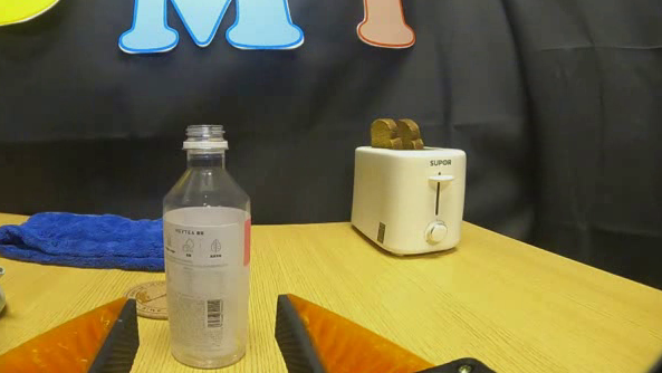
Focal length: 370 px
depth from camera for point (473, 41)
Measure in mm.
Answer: About 730 mm.
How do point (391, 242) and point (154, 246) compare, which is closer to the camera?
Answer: Point (154, 246).
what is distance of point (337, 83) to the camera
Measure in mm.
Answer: About 674 mm.
